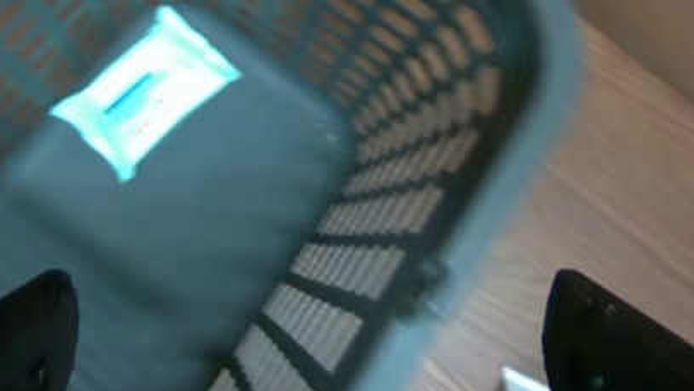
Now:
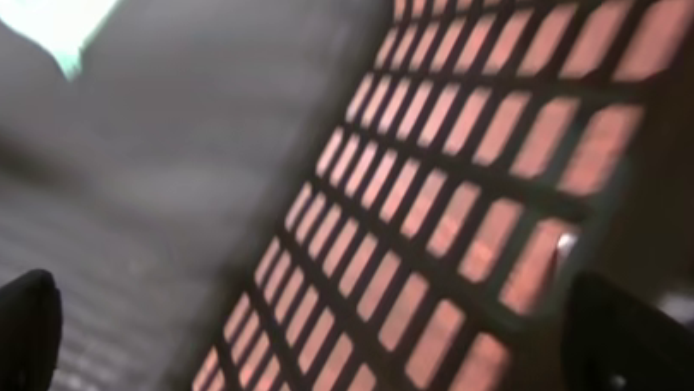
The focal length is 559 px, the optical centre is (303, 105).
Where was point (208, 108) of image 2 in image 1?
[217, 219]
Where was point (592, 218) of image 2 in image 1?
[405, 238]
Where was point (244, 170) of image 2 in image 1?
[238, 269]
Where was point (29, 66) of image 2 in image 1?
[98, 174]
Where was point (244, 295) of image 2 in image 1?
[224, 371]
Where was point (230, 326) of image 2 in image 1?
out of view
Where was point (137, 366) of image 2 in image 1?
out of view
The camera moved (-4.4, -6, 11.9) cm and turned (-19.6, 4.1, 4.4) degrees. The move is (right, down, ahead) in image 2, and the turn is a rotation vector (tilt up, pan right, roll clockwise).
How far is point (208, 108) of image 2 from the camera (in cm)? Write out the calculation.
In image 1: (217, 219)
Lens distortion: small
With the camera's turn undone = (217, 219) rotated by (19.6, -4.1, -4.4) degrees = (178, 34)
Disparity in y = 34 - 108 = -74 px
Pixels from centre = 34 - 105 = -71 px
Depth = (focal length · move down - pixels from centre · move ahead) / disparity = (559 · (-6) - (-71) · 11.9) / (-74) = (-3354 - (-844.9)) / (-74) = -2509.1 / (-74) = 33.9 cm
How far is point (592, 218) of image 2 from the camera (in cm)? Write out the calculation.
In image 1: (405, 238)
Lens distortion: small
With the camera's turn undone = (405, 238) rotated by (19.6, -4.1, -4.4) degrees = (365, 37)
Disparity in x = 365 - 592 = -227 px
Pixels from centre = 365 - 303 = 62 px
Depth = (focal length · move right - pixels from centre · move ahead) / disparity = (559 · (-4.4) - 62 · 11.9) / (-227) = (-2459.6 - 737.8) / (-227) = -3197.4 / (-227) = 14.1 cm
